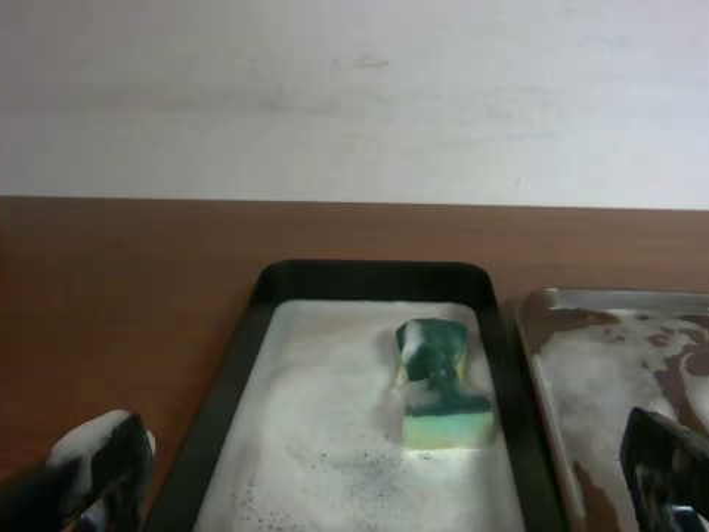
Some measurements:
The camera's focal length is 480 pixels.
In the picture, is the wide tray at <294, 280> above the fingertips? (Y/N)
Y
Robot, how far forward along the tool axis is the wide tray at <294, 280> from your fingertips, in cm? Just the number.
30.0
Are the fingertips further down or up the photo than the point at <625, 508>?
up
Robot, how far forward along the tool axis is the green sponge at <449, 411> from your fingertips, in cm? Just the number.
14.5
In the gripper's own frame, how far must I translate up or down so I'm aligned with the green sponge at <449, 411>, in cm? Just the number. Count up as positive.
-12.8
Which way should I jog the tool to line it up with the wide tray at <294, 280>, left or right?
left
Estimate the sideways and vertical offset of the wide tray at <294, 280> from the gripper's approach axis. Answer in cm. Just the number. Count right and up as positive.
(-8.2, -12.2)
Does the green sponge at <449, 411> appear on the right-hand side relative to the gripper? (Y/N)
Y
